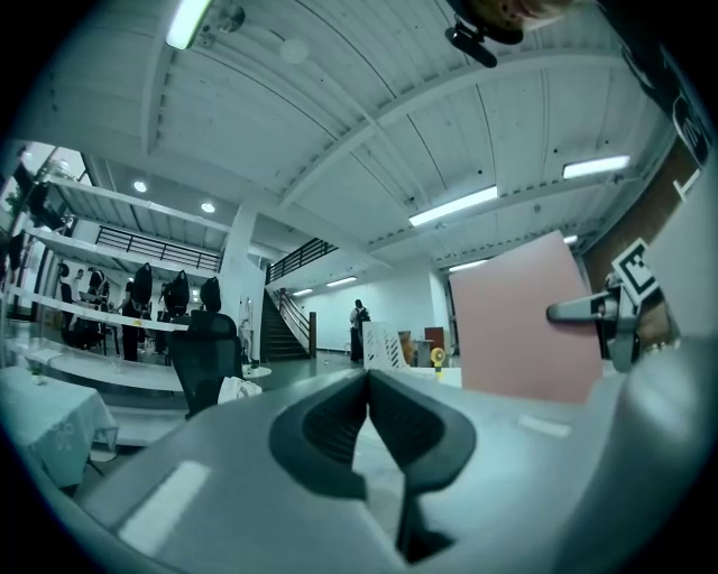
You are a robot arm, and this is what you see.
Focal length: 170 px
- Estimate depth: the surface at (286, 334).
a: 280 cm b: 441 cm
- b
- Which is at a greater distance from the camera, the surface at (440, 259) or the surface at (337, 305)?
a: the surface at (440, 259) b: the surface at (337, 305)
- b
- Range to the surface at (459, 145)?
a: 92 cm b: 61 cm c: 138 cm d: 208 cm
- c
- distance from camera to the surface at (386, 197)?
a: 942 cm b: 586 cm c: 364 cm d: 227 cm
- d
- Please tell me the depth of the surface at (461, 251) as seen from the camera.
a: 814 cm b: 389 cm
- b
- Distance between the surface at (337, 305) and the surface at (440, 259) please
a: 786 cm b: 509 cm c: 1214 cm d: 330 cm
- d
- Tell me the distance between the camera and the surface at (447, 248).
a: 110 cm b: 374 cm c: 202 cm
- b
- Using depth, how far is the surface at (386, 197) from the surface at (447, 248)?
a: 431 cm b: 224 cm
- b
